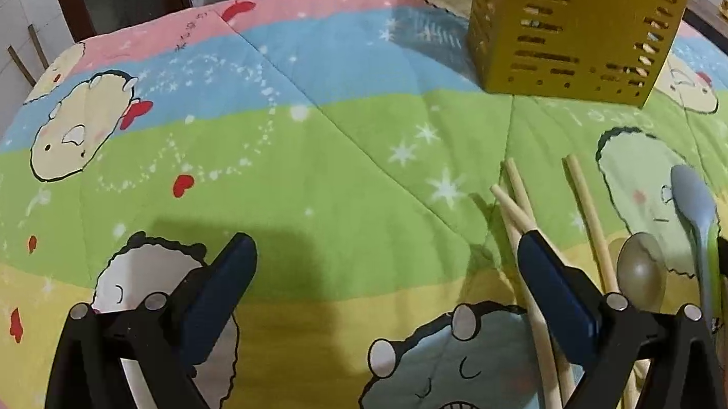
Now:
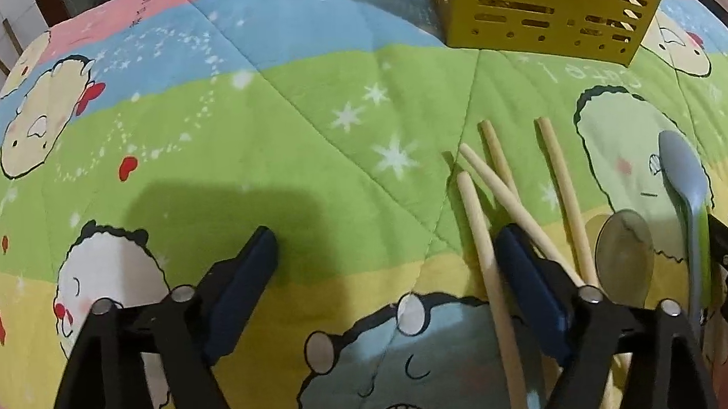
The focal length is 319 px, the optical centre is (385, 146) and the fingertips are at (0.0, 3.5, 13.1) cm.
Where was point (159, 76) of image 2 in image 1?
[213, 102]
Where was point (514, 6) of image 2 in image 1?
[544, 57]
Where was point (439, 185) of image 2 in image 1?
[484, 213]
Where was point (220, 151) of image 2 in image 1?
[282, 177]
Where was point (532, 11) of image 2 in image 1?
[560, 60]
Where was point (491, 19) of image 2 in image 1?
[525, 68]
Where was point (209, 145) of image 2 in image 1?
[271, 170]
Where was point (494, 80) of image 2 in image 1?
[528, 124]
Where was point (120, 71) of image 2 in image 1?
[169, 93]
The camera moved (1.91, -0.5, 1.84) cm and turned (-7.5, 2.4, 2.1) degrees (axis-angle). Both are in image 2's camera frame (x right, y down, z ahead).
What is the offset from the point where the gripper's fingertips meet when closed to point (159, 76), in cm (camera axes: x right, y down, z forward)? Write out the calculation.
In image 1: (213, 102)
Lens distortion: too large to triangulate
Estimated depth ≈ 16.5 cm
Right of the camera ≈ -14.7 cm
Down from the camera ≈ -4.6 cm
From the fingertips = (right, down, depth) - fingertips = (-14.7, -4.6, 16.5) - (0.0, 3.5, 13.1) = (-14.7, -8.1, 3.4) cm
Would the fingertips close on that exact spot? no
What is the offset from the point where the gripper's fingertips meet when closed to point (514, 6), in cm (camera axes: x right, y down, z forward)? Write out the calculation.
In image 1: (544, 57)
Lens distortion: too large to triangulate
Estimated depth ≈ 15.9 cm
Right of the camera ≈ 7.3 cm
Down from the camera ≈ -8.0 cm
From the fingertips = (right, down, depth) - fingertips = (7.3, -8.0, 15.9) - (0.0, 3.5, 13.1) = (7.3, -11.5, 2.8) cm
Would the fingertips close on that exact spot? no
